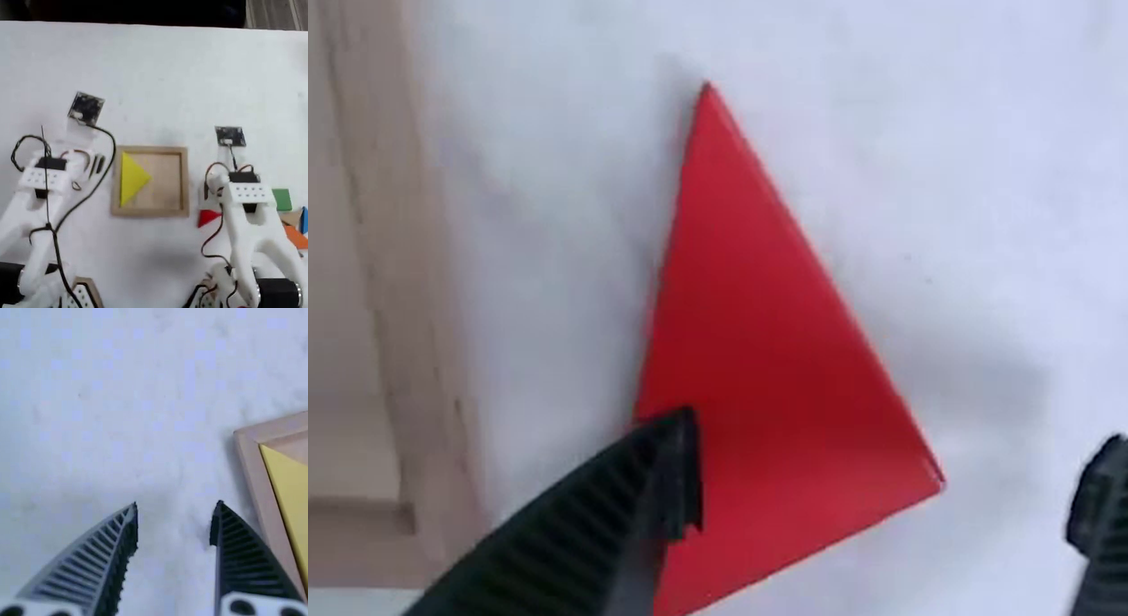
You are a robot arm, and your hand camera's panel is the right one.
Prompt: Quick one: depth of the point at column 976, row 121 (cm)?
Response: Estimated at 12.5 cm.

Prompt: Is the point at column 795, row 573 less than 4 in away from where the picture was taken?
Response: No

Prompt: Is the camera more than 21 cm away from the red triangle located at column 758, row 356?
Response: No

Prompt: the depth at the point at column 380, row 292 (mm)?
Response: Around 136 mm.

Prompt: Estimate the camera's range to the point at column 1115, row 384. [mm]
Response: Roughly 133 mm.

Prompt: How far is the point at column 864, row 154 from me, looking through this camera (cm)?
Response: Around 12.7 cm.

